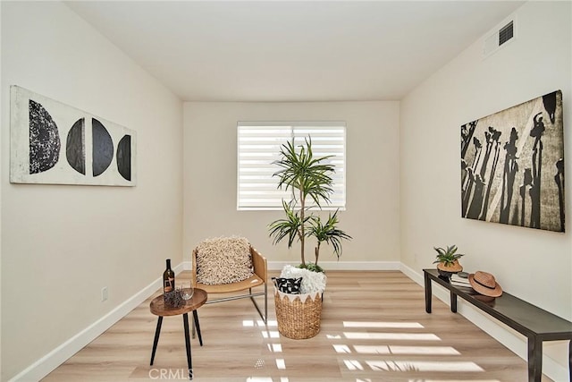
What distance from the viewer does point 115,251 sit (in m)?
2.68

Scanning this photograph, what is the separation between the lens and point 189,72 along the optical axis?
3270 mm

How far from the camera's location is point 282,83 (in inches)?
141

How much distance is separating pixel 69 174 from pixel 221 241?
1.41 m

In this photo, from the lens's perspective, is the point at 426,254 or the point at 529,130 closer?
the point at 529,130

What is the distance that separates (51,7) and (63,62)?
14.0 inches

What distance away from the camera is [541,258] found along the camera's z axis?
1943 millimetres

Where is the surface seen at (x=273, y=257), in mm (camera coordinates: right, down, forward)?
(-193, 1057, 4398)

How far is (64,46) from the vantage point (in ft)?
6.88

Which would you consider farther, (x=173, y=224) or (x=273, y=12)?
(x=173, y=224)

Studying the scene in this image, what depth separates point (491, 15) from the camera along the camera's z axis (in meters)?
2.23

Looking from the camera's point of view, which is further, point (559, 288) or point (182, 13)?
point (182, 13)

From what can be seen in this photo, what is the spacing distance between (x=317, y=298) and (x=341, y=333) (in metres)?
0.42

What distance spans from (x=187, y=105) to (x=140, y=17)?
2.19 metres

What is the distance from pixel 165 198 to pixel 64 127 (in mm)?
1802

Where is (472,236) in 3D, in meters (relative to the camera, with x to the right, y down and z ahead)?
(1.80, 0.44, 2.66)

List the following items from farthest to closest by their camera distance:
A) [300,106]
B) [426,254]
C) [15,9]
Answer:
[300,106] → [426,254] → [15,9]

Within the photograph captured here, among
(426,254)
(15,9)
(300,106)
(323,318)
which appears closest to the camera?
(15,9)

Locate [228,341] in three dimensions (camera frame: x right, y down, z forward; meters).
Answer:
(-0.49, 1.28, 2.34)

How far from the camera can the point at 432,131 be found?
3396mm

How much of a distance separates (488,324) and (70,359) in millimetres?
3451

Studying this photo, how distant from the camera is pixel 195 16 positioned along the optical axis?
2.20m

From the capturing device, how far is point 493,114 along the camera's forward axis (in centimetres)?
233
